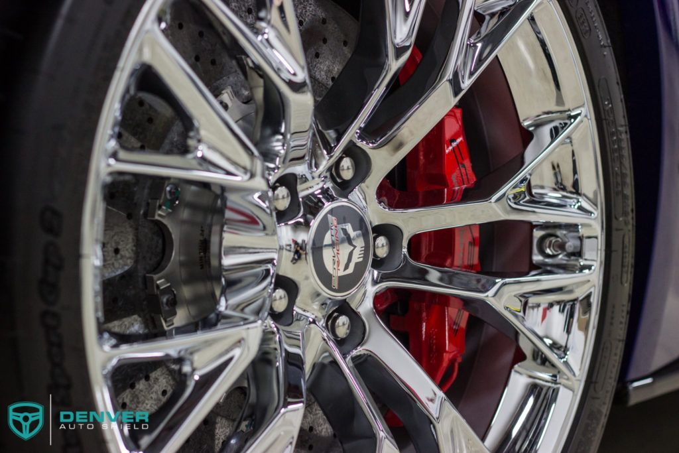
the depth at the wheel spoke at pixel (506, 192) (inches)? The camera is 31.7 in from the wheel spoke at pixel (506, 192).
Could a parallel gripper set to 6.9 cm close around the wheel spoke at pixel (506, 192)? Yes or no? Yes
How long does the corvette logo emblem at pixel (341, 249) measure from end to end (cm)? It measures roughly 4.4 cm.
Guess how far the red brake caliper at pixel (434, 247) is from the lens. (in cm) The depth is 86.8 cm.
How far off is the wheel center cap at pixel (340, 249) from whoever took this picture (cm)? Estimated at 71.1 cm.
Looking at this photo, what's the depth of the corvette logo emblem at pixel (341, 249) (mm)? It's 712 mm away.
